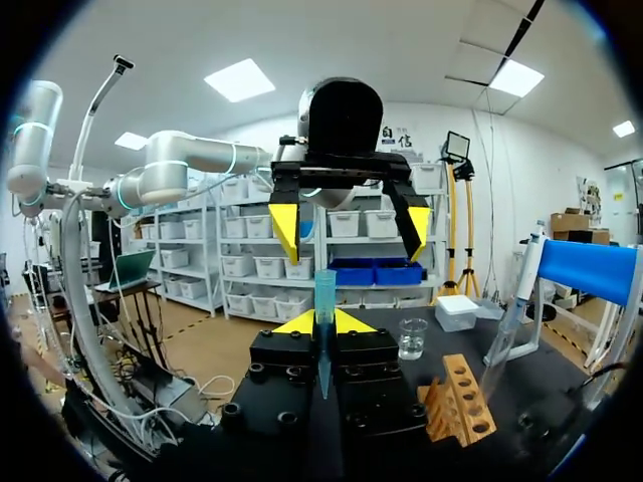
the point at (317, 64) camera depth: 5.2 ft
farther of the point at (439, 132) and the point at (214, 280): the point at (214, 280)
the point at (443, 130) distance from lens: 6.9 ft
range delta the point at (248, 105) minus the point at (361, 240): 1.3 ft
the point at (168, 297) distance from viewpoint: 8.2 ft
d(the point at (168, 297), the point at (317, 64)): 12.0 ft
